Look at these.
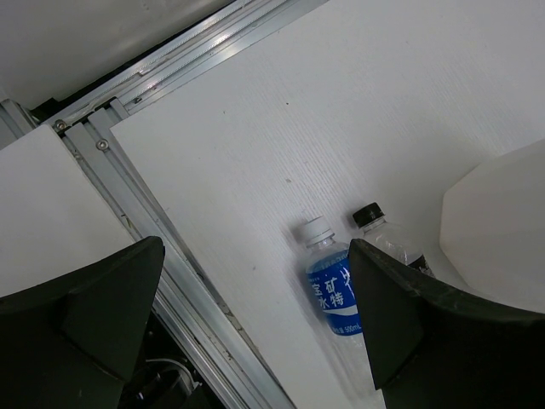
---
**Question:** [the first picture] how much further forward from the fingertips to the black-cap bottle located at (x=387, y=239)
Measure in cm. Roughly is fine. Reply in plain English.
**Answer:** 11 cm or so.

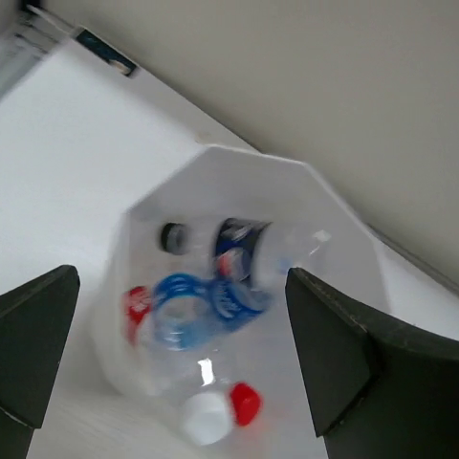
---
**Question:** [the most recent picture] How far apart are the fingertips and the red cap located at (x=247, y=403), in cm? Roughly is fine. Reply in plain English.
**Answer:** Approximately 21 cm.

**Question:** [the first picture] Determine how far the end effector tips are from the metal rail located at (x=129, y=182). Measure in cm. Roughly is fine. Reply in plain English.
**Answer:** Roughly 26 cm.

